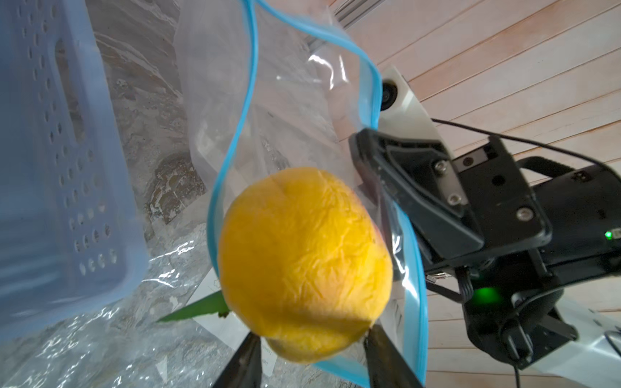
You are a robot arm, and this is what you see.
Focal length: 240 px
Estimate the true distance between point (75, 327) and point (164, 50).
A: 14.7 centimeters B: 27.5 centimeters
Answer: B
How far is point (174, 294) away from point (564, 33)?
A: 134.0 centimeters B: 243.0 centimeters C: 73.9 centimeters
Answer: C
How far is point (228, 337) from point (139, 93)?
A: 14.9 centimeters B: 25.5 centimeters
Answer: B
